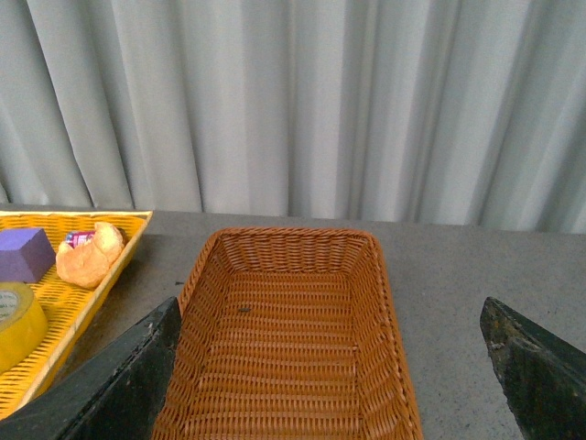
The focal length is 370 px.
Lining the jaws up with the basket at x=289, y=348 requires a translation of 0.5 inches to the left and 10.4 inches down.
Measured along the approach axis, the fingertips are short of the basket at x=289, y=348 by 8.5 inches.
